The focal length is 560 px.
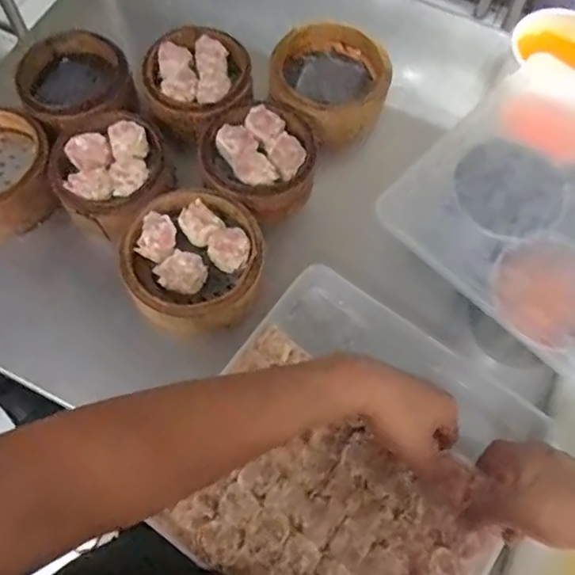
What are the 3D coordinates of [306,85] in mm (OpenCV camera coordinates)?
(23, -242, 670)

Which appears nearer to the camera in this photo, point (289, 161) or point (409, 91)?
point (289, 161)

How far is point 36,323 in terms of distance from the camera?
2.302 ft

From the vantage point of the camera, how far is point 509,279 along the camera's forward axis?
0.541 metres

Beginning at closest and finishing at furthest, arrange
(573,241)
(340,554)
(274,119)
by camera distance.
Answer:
(340,554)
(573,241)
(274,119)

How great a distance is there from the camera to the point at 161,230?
0.568m

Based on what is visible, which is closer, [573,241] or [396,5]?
[573,241]

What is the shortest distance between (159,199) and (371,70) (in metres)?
0.297

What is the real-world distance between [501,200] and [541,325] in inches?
5.20

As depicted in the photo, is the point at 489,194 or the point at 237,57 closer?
the point at 489,194

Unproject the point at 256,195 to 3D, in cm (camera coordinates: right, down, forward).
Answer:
(-3.3, -9.7, 59.0)

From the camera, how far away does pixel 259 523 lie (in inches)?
19.90

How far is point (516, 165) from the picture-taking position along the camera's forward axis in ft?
1.875

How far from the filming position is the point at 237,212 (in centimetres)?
58.1

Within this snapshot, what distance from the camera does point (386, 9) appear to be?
0.808 m

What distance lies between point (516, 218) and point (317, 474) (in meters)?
0.319

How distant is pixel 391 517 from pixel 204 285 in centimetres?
28.6

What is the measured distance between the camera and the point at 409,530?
49.3cm

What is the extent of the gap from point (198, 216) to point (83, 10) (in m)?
0.421

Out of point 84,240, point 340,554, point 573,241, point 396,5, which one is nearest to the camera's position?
point 340,554

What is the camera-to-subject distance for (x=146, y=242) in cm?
56.6

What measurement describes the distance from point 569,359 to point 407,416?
6.89 inches

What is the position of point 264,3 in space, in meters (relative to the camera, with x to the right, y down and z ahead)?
(-0.034, -0.414, 0.817)
